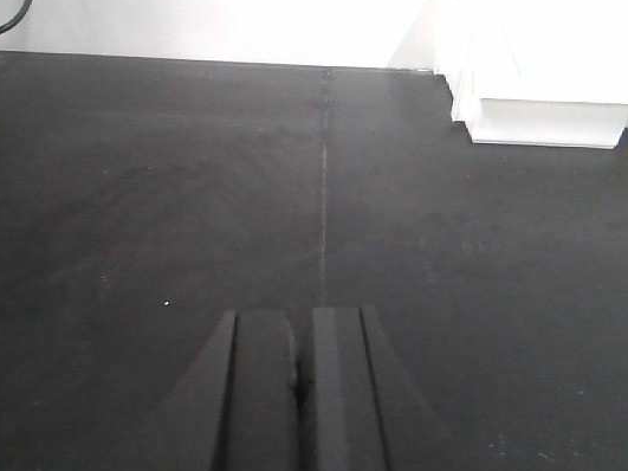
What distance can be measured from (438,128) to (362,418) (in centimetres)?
51.6

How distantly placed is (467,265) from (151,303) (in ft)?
0.670

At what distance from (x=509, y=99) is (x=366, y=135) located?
0.130 meters

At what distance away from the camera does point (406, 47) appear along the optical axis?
71.3 centimetres

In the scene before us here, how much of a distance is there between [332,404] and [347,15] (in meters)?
0.671

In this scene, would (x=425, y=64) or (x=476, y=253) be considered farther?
(x=425, y=64)

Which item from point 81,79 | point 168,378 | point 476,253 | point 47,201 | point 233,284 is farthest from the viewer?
point 81,79

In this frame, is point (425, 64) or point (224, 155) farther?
point (425, 64)

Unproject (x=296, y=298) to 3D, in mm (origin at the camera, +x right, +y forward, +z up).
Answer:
(-11, 358, -38)

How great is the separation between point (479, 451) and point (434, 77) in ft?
1.669

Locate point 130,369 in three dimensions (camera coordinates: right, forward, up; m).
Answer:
(-0.095, 0.305, -0.070)

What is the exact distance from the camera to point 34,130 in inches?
20.90

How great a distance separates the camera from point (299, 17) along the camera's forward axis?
0.695m

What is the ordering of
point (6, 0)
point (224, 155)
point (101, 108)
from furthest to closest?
point (6, 0), point (101, 108), point (224, 155)

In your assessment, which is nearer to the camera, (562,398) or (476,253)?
(562,398)

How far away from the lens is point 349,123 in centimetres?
57.7

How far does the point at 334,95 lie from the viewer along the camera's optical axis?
635mm

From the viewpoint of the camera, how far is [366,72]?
699mm

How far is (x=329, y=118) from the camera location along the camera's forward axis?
0.583 m

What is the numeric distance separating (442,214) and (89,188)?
0.274m

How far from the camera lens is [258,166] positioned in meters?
0.495

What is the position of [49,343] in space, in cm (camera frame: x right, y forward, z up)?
(-14.3, 31.7, -5.9)

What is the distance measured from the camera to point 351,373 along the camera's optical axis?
0.312 feet
